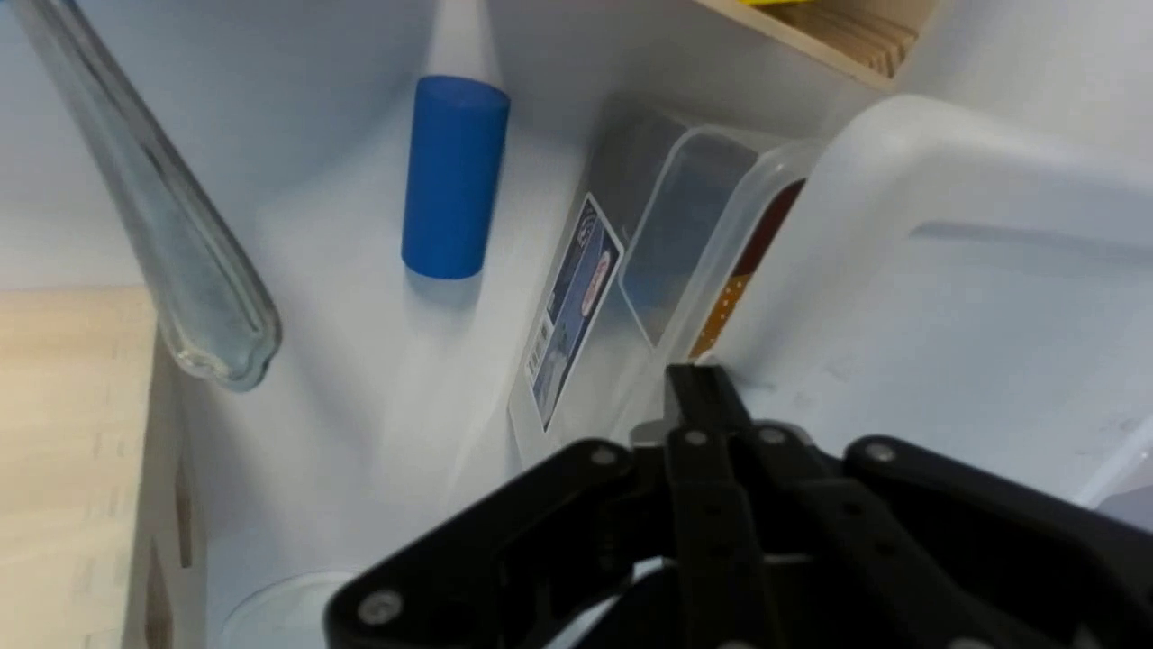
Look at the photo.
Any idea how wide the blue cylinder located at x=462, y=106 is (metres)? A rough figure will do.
Roughly 0.03 m.
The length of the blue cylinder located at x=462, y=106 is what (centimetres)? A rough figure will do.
Roughly 7 cm.
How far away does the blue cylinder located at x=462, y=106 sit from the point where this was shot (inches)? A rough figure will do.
Roughly 8 in.
